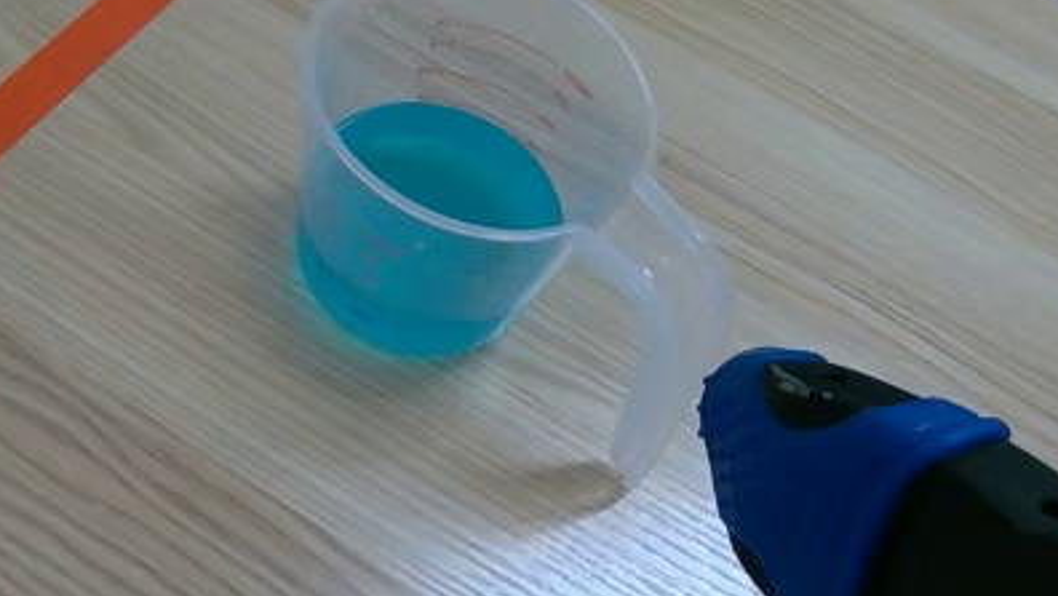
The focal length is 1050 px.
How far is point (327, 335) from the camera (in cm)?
32.4
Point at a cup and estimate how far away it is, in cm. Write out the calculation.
Position in the image: (479, 110)
Edge pixels: (416, 354), (598, 16)
Apparent size = sqrt((598 - 416)^2 + (354 - 16)^2) = 384 px
Actual size ≈ 10.8 cm
Distance from the camera = focal length * actual size / apparent size = 1050 * 10.8 / 384 = 29.5 cm
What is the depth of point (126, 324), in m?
0.31
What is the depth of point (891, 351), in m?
0.36
